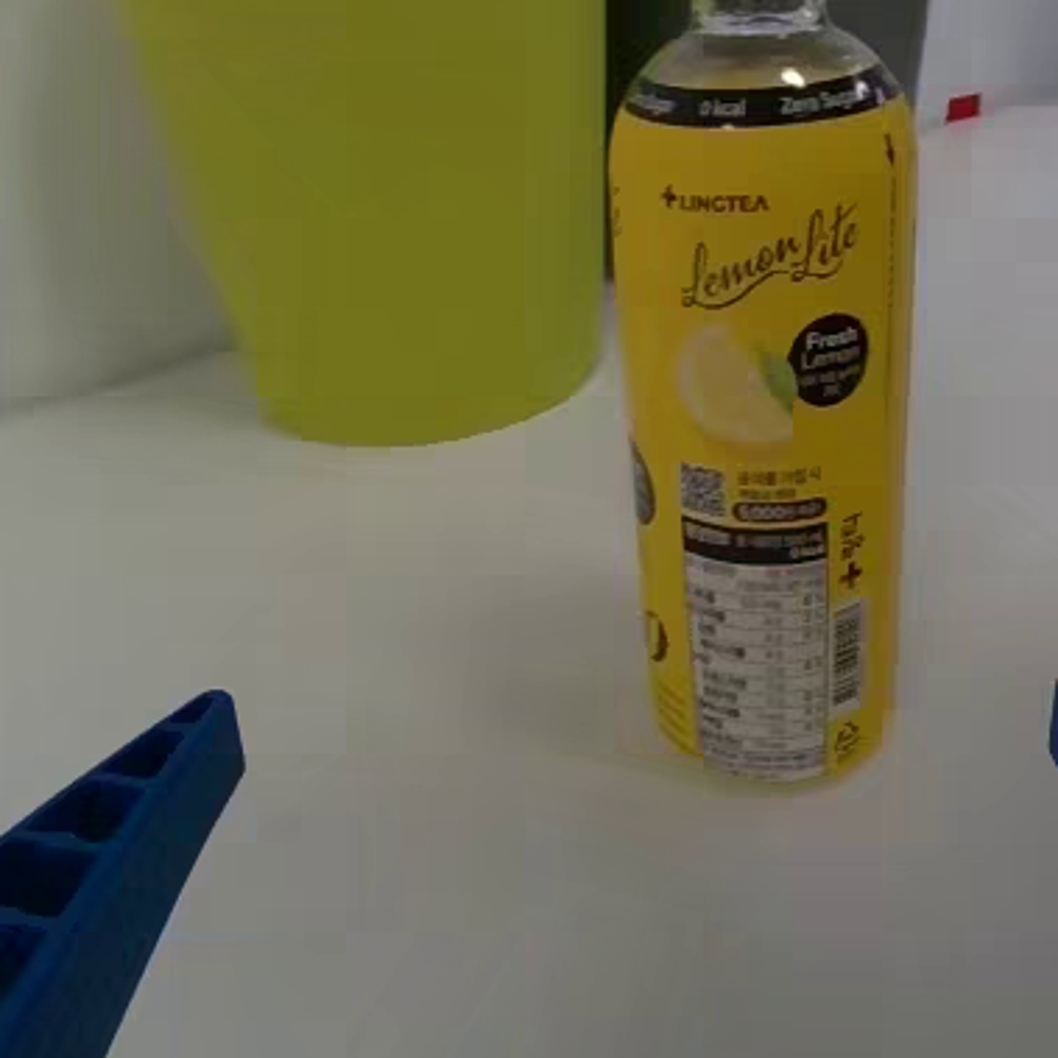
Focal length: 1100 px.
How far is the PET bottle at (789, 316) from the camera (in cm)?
22.8
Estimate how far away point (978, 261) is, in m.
0.59
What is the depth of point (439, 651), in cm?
32.6
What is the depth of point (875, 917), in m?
0.23
